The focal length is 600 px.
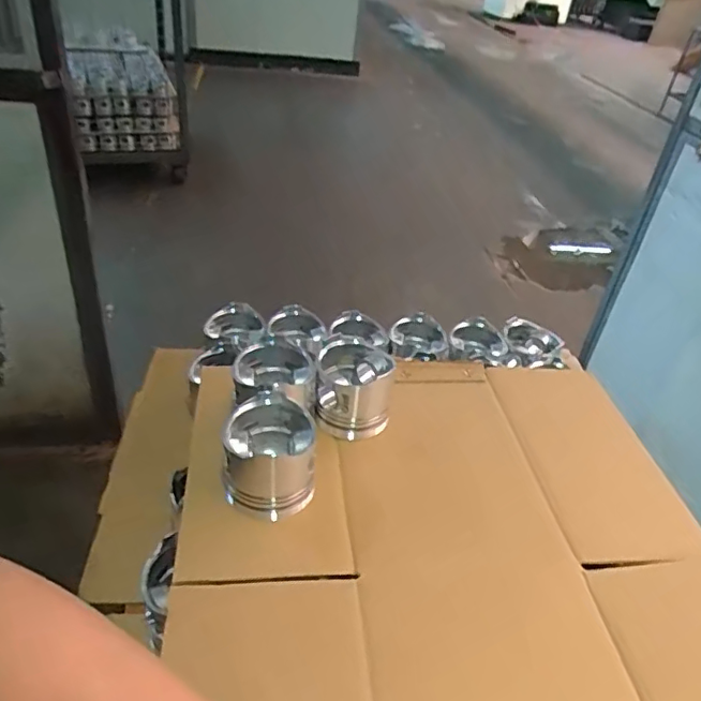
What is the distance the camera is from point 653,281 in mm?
1696

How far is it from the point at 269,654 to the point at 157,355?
1.677ft

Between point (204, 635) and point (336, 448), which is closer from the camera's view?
point (204, 635)

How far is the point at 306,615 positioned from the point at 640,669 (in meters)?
0.29

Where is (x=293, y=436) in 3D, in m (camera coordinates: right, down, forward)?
(-0.057, 0.085, 0.593)

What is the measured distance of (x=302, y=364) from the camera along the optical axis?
0.67m

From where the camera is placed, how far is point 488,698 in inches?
21.09

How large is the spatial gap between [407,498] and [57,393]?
4.558 ft

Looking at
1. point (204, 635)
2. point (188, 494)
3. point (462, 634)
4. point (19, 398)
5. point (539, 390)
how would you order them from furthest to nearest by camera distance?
point (19, 398), point (539, 390), point (188, 494), point (462, 634), point (204, 635)

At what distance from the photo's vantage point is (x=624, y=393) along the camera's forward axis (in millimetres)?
1829

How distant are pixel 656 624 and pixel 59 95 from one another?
1264 mm

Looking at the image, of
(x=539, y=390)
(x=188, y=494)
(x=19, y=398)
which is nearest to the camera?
(x=188, y=494)

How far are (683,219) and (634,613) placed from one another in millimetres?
1341

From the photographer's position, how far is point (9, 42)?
4.379 ft

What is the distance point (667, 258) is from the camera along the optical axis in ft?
5.40

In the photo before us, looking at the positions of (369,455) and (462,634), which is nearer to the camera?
(462,634)

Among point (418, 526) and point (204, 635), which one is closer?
point (204, 635)

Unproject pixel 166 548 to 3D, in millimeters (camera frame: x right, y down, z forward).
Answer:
(-174, 187, 568)

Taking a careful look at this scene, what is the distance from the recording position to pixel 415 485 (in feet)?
1.98

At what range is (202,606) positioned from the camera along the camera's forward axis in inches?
19.77

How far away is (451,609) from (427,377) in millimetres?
302

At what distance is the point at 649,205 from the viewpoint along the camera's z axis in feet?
5.44

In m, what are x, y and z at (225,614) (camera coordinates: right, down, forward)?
(-0.105, 0.222, 0.503)
